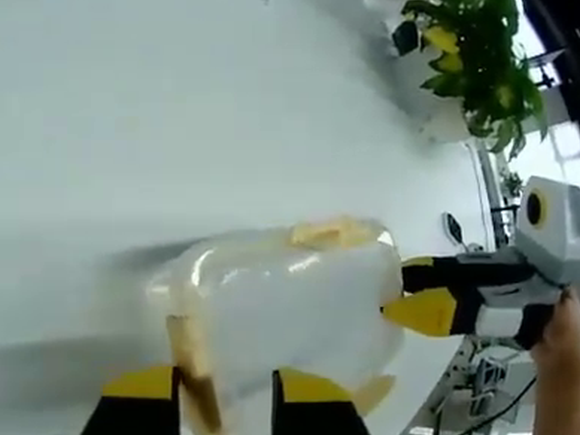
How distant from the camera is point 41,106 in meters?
0.121

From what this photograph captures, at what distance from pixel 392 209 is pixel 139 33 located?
340 mm

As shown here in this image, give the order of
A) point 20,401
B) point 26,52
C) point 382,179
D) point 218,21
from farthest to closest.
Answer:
point 382,179 > point 218,21 > point 26,52 > point 20,401

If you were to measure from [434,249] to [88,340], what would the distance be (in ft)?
1.694

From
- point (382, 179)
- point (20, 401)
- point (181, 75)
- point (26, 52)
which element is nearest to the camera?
point (20, 401)

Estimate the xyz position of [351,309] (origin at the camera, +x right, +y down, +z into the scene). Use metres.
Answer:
(0.035, 0.050, 0.167)

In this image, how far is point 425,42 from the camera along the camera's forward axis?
478 millimetres

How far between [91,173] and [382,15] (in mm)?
839

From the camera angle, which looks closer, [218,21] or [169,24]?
[169,24]

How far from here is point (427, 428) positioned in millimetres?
2433

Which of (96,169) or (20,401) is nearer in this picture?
(20,401)

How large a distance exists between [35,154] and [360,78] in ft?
1.361

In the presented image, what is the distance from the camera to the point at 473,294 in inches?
6.04

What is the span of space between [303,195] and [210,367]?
0.565 ft

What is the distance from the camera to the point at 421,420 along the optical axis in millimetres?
2398

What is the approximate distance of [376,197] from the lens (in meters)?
0.361

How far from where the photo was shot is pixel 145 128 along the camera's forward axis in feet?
0.552

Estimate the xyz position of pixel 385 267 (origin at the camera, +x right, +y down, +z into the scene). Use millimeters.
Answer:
(60, 30, 189)

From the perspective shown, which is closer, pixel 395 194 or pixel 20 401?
pixel 20 401

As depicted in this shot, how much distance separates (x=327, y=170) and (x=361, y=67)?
243 millimetres

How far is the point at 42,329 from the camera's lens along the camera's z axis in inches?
4.17

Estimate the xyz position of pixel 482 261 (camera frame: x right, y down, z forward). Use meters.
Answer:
(0.149, 0.031, 0.206)

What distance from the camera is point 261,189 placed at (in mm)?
227
